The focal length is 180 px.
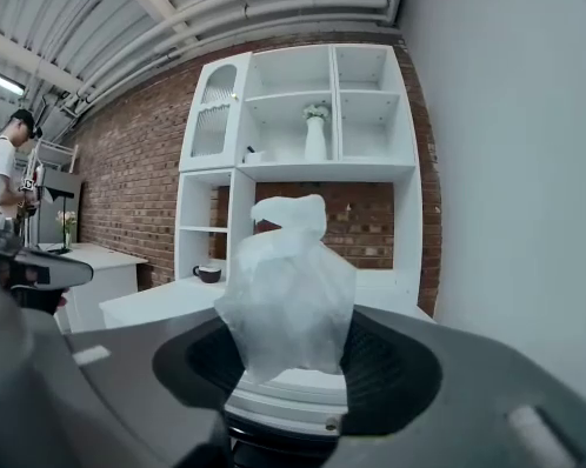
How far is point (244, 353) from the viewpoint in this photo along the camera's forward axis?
0.260 ft

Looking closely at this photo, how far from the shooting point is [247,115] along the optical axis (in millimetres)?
692

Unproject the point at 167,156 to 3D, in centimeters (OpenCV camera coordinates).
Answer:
(-92.2, -54.5, 107.7)

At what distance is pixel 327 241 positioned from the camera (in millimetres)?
906

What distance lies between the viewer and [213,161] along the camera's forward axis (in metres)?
0.656

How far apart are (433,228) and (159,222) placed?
1.729m

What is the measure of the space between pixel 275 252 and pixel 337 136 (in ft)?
2.090

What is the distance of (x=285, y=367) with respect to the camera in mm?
81

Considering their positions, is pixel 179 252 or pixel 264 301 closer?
pixel 264 301

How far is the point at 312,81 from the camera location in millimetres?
798

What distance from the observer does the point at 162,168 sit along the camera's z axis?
3.559 ft

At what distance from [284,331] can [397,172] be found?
729 mm

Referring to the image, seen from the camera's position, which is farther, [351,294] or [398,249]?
[398,249]

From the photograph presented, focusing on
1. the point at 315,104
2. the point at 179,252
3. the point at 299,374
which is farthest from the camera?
the point at 179,252

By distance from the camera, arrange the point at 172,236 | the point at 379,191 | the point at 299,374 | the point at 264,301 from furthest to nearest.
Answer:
the point at 172,236
the point at 379,191
the point at 299,374
the point at 264,301

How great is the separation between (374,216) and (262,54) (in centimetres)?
101.0

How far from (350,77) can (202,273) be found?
1.239 m

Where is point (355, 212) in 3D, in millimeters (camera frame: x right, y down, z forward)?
(323, -109, 876)

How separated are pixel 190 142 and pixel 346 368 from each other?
3.002 feet

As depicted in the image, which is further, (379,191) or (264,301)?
(379,191)

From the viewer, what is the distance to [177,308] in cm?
48.7

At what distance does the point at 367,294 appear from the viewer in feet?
2.233

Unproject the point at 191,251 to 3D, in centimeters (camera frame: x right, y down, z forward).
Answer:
(-48.8, 8.8, 79.5)
